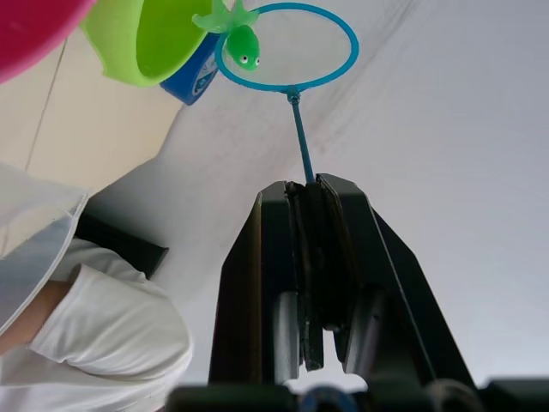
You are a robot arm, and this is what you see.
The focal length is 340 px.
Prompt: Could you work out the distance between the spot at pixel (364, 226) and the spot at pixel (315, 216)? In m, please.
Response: Approx. 0.012 meters.

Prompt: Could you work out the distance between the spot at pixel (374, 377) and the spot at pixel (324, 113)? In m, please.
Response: Approx. 0.622 meters.

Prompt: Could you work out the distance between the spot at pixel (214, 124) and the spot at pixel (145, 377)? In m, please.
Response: Approx. 0.558 meters.

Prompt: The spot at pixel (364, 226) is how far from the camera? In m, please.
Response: Approx. 0.068 meters.

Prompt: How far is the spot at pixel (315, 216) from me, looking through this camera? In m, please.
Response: Approx. 0.075 meters.

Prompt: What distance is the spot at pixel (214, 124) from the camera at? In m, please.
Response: Approx. 0.706 meters.

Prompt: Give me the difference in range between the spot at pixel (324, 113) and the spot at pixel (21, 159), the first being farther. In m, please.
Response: Approx. 0.329 meters.

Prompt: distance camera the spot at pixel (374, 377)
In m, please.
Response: Approx. 0.067 meters.

